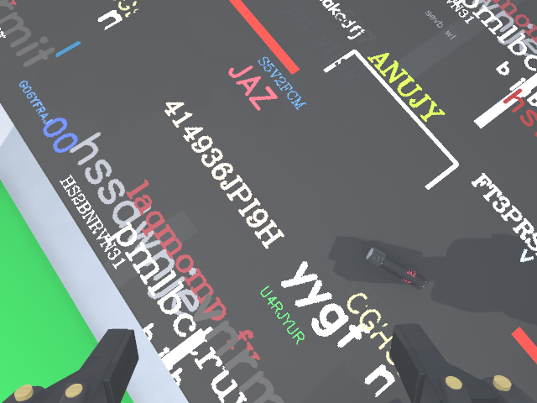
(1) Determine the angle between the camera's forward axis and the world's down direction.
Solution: 14°.
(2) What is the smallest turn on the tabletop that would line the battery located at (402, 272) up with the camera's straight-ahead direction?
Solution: 64°.
